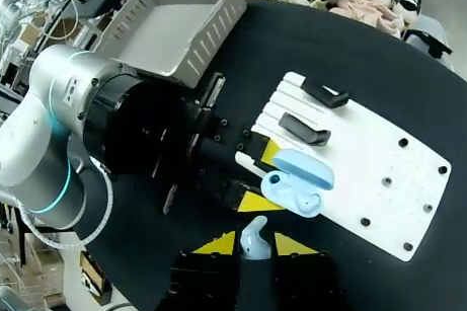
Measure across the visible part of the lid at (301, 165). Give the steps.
Real size ≈ 4.5 cm
Edges: (276, 154), (334, 180)
Size in pixels = √((334 − 276)² + (180 − 154)²) = 64 px
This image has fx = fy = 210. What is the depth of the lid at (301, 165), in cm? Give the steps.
Depth = focal length × real size ÷ size in pixels = 210 × 4.5 ÷ 64 = 14.8 cm
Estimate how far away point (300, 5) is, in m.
0.346
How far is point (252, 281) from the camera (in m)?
0.273
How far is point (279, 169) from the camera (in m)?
0.165
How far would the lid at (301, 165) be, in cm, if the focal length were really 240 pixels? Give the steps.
Depth = focal length × real size ÷ size in pixels = 240 × 4.5 ÷ 64 = 16.9 cm
